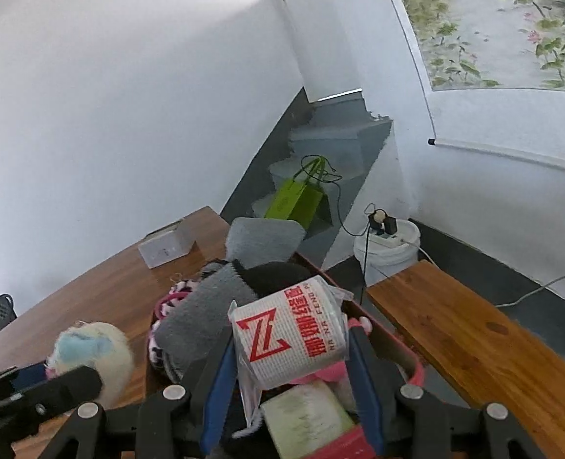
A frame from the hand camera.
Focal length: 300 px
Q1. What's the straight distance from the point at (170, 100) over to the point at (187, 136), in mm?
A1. Approximately 284 millimetres.

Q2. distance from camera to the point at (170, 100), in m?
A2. I'd estimate 1.767 metres.

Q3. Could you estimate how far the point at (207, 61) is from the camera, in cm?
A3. 176.3 centimetres or so.

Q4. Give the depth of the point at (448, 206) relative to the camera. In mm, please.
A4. The depth is 1154 millimetres.

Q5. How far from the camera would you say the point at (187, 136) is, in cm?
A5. It's 188.2 centimetres away.

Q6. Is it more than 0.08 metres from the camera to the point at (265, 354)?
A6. yes

